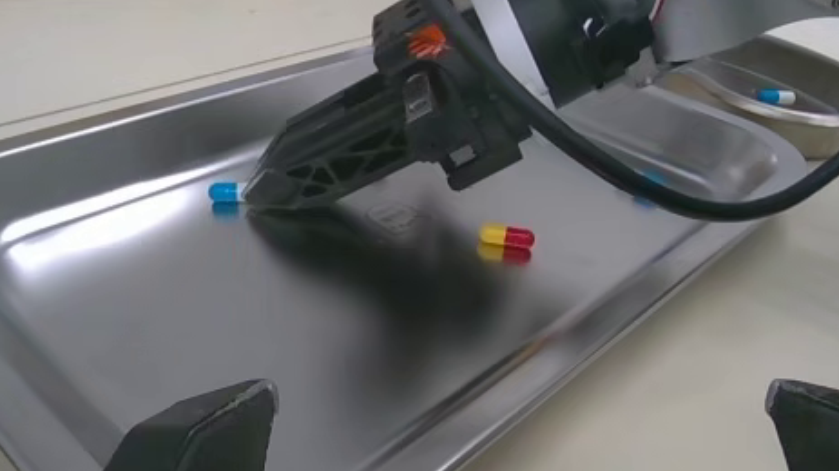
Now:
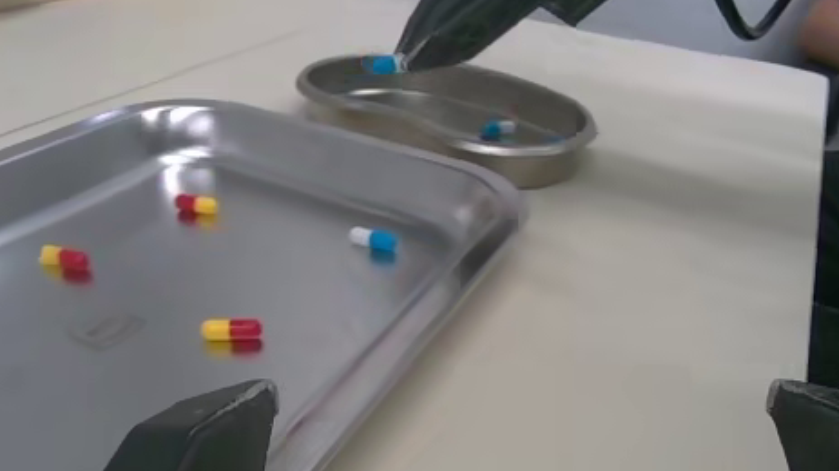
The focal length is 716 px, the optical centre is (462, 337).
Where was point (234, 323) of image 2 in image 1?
[510, 230]
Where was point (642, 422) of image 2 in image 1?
out of view
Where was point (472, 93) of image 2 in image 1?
[753, 60]
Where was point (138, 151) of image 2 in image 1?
hidden
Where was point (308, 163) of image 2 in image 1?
[586, 105]
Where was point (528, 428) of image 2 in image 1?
[785, 379]
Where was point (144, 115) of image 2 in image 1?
hidden
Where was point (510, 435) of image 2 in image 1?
[765, 382]
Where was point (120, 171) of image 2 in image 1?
hidden
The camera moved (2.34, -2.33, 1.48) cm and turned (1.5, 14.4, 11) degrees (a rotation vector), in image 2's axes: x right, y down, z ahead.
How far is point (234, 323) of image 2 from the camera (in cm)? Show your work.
Match in image 1: (510, 230)
Lens distortion: small
Without the rotation = (510, 230) rotated by (-1.5, -14.4, -11) degrees = (310, 257)
Shift in x = 310 - 234 = 76 px
Pixels from centre = 310 - 462 = -152 px
Depth = (focal length * move right - pixels from centre * move ahead) / shift = (716 * 2.34 - (-152) * 1.48) / 76 = (1675.44 - (-224.96)) / 76 = 1900.4 / 76 = 25.0 cm
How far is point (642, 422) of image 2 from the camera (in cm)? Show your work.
Match in image 1: out of view, so can't triangulate
Estimated depth ≈ 23.3 cm
